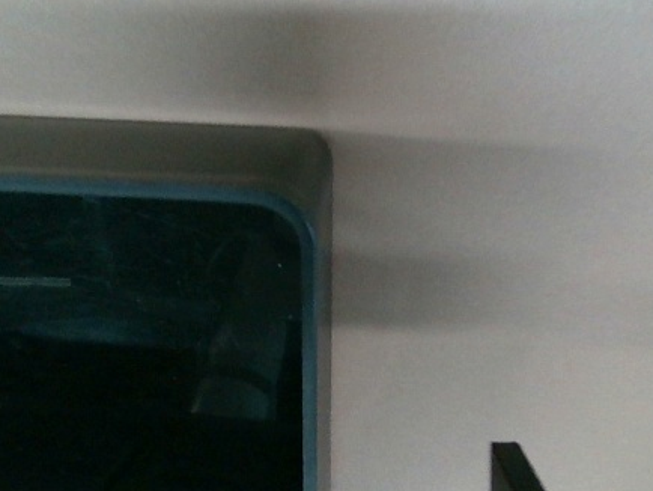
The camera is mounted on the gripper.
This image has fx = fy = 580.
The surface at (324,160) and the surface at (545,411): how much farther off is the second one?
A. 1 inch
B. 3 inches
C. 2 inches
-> C
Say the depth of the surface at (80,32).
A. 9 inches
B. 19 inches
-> A
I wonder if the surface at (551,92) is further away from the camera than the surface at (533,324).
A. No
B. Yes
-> A
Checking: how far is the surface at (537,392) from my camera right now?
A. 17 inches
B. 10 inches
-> B
